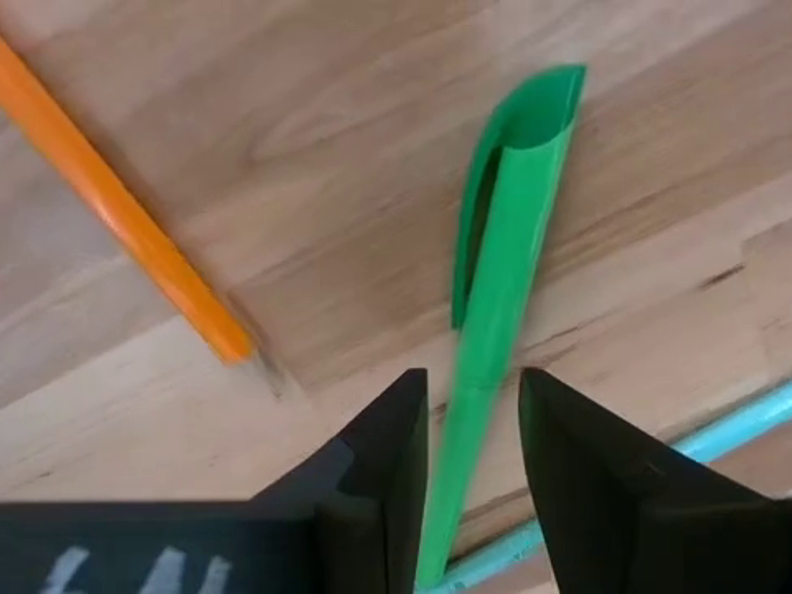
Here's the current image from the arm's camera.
[INFO] TCP-closest the green pen @ (510, 233) or the orange pencil @ (91, 172): the green pen
[INFO] the light blue pencil @ (766, 414) from gripper fingertips: 81 mm
